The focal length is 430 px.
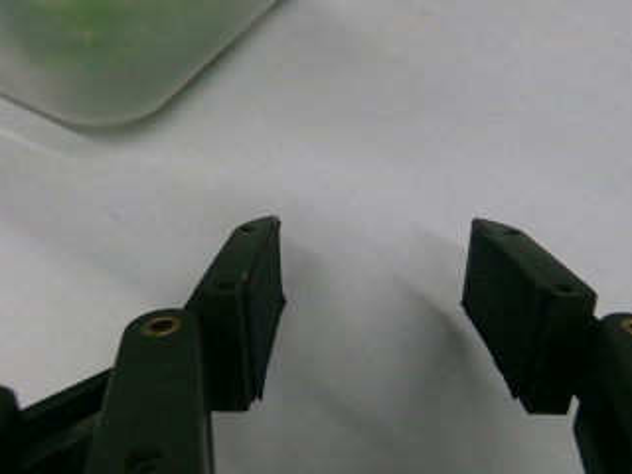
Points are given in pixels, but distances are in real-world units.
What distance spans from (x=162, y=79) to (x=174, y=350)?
3.56 inches

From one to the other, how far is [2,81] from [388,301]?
121 millimetres

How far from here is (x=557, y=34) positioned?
0.190 metres

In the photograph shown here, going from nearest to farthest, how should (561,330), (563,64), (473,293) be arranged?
(561,330)
(473,293)
(563,64)

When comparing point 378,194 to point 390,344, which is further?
point 378,194

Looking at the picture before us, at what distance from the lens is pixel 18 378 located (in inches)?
3.69

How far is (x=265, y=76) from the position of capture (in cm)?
15.2

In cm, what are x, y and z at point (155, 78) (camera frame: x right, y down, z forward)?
(-4.4, -4.4, 12.1)

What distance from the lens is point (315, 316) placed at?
0.108m

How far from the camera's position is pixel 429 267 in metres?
0.119

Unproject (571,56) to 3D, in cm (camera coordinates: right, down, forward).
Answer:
(11.3, -8.0, 18.2)

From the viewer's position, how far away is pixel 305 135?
140 mm

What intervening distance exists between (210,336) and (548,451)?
0.273 feet

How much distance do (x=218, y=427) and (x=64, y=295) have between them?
0.159 ft

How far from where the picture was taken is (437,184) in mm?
135

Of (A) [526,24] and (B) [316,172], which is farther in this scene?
(A) [526,24]

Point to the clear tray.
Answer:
(99, 60)

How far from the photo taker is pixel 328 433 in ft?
0.309
